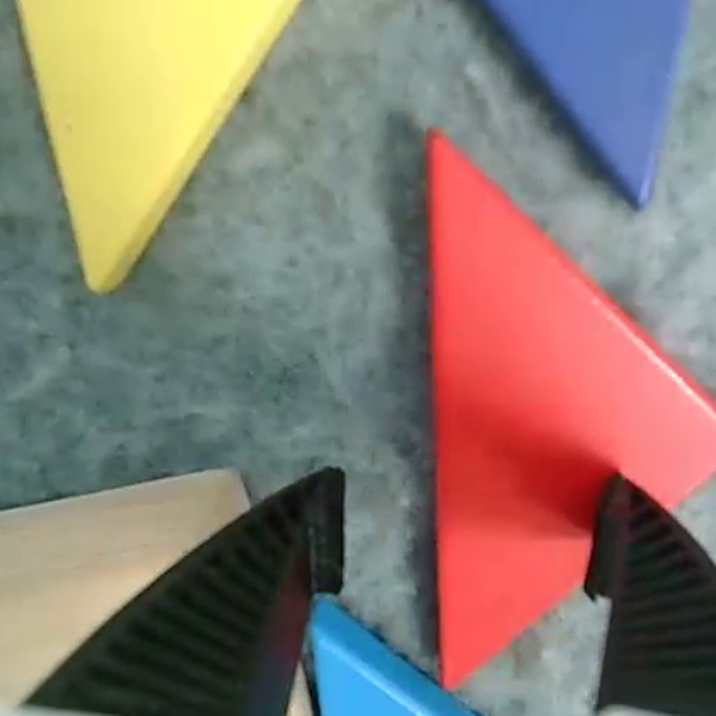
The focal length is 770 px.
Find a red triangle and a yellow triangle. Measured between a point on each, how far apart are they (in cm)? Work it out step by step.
Red triangle: pixel (558, 396), depth ≈ 11.7 cm
Yellow triangle: pixel (149, 33), depth ≈ 10.8 cm
Gap in the image plane ≈ 7.8 cm
Depth gap = 11.7 - 10.8 = 0.9 cm
Distance = sqrt(gap in the image plane^2 + depth gap^2) = sqrt(7.8^2 + 0.9^2) = 7.9 cm
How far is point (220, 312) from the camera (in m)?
0.127
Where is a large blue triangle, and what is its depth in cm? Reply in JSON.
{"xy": [592, 9], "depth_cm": 10.2}
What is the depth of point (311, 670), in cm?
14.4
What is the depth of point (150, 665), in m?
0.080
